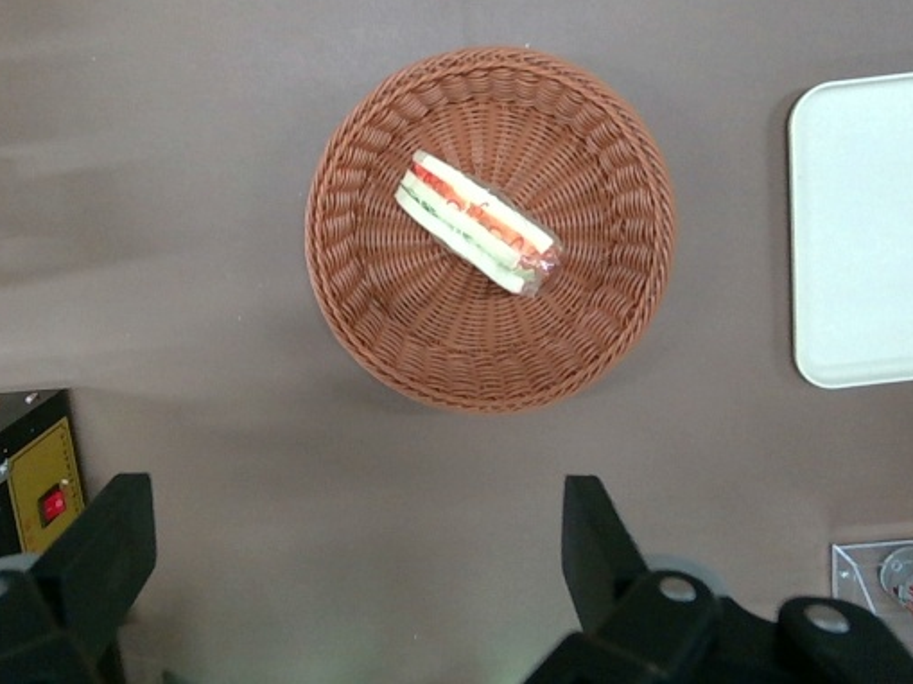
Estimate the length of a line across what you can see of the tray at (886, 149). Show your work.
True size ≈ 26.4 cm
Edges: (886, 76), (886, 381)
Apparent size = 381 - 76 = 305 px
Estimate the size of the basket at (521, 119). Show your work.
True size ≈ 28.9 cm
Edges: (307, 230), (673, 230)
Apparent size = 673 - 307 = 366 px
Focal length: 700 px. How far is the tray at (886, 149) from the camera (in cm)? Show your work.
Depth = focal length * true size / apparent size = 700 * 26.4 / 305 = 60.6 cm
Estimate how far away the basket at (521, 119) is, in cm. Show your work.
Depth = focal length * true size / apparent size = 700 * 28.9 / 366 = 55.3 cm
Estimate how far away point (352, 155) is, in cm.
55.6
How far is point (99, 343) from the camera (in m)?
0.63
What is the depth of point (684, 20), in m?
0.57
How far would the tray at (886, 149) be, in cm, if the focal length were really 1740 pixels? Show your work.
Depth = focal length * true size / apparent size = 1740 * 26.4 / 305 = 150.6 cm
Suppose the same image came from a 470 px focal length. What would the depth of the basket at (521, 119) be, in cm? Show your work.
Depth = focal length * true size / apparent size = 470 * 28.9 / 366 = 37.1 cm
